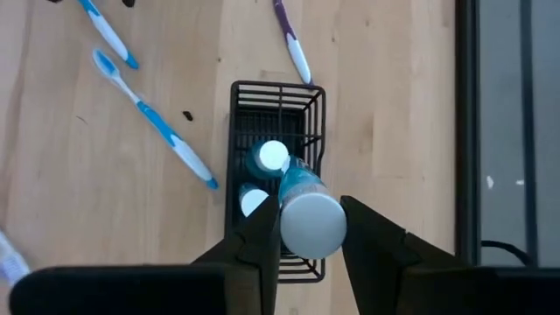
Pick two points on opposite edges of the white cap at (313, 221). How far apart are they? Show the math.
Actual size: about 2.1 cm
Edge pixels: (313, 192), (313, 258)
Size in pixels = 258 - 192 = 66 px
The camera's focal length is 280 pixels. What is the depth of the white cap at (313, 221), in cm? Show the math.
Depth = focal length * actual size / size in pixels = 280 * 2.1 / 66 = 8.9 cm
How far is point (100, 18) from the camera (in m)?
0.287
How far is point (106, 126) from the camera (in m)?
0.290
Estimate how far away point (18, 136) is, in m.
0.276
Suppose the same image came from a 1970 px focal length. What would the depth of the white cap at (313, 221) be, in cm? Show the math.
Depth = focal length * actual size / size in pixels = 1970 * 2.1 / 66 = 62.7 cm
